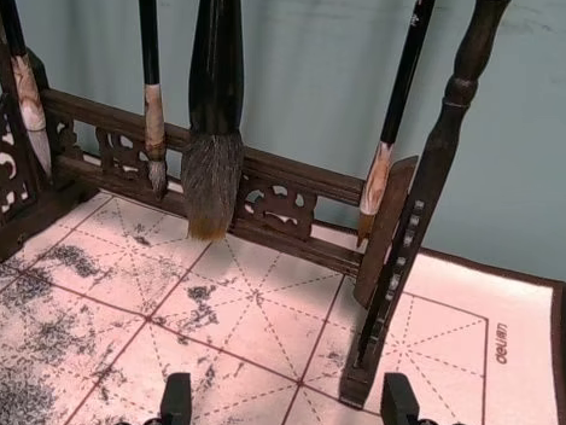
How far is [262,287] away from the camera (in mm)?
318

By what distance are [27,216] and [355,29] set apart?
0.829 feet

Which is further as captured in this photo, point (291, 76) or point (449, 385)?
point (291, 76)

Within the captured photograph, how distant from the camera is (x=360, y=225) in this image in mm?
236

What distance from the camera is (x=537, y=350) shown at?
0.30 meters

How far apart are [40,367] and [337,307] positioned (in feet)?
0.59

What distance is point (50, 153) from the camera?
29.4 centimetres

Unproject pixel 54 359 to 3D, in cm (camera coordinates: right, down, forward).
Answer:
(-12.8, 8.2, 25.6)

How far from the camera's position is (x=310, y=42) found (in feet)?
1.06

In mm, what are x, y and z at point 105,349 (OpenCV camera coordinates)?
(-102, 79, 265)

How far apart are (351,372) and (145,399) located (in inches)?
4.34

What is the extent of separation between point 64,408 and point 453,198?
28.0 centimetres

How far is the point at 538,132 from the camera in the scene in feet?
1.00

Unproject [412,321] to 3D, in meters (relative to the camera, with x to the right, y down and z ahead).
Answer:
(0.083, 0.071, 0.306)

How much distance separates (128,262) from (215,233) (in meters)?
0.10

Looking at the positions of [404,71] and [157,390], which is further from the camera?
[157,390]

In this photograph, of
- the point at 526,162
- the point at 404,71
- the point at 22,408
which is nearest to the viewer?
the point at 404,71

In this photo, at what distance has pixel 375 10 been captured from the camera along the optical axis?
0.30m

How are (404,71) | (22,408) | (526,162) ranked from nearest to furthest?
1. (404,71)
2. (22,408)
3. (526,162)

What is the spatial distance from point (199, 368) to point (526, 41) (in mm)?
266

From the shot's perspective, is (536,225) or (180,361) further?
(536,225)

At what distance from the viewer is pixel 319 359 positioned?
0.28 meters

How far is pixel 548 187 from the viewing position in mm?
320
